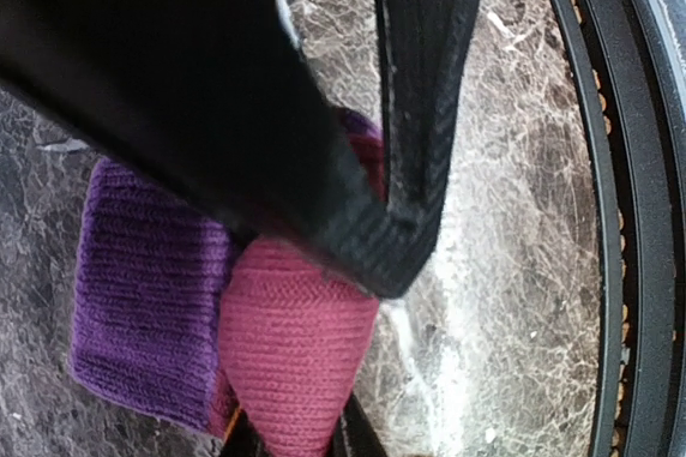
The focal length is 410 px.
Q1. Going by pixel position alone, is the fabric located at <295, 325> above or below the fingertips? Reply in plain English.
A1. In the image, the fabric located at <295, 325> is above the fingertips.

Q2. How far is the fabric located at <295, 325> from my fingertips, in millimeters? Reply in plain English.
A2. The separation between the fingertips and the fabric located at <295, 325> measures 32 millimeters.

